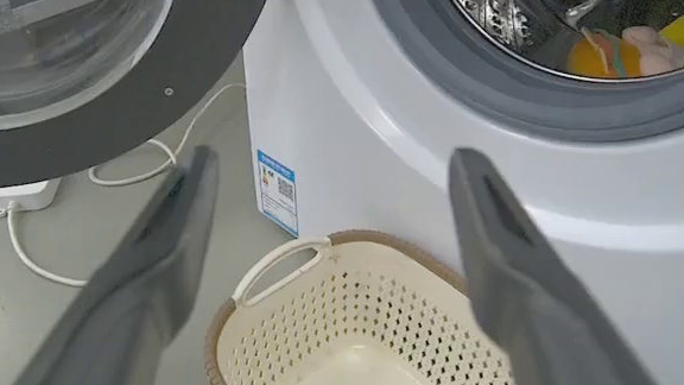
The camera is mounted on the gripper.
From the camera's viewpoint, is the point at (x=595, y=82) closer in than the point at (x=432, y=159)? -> yes
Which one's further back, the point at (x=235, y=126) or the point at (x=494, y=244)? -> the point at (x=235, y=126)
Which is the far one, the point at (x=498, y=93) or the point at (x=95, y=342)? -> the point at (x=498, y=93)
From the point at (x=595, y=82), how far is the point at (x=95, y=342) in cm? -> around 45.0 cm
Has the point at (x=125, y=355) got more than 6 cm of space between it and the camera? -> yes
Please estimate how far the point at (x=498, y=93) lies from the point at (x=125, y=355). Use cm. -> around 43.9 cm
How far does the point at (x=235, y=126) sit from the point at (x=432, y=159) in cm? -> around 54.4 cm
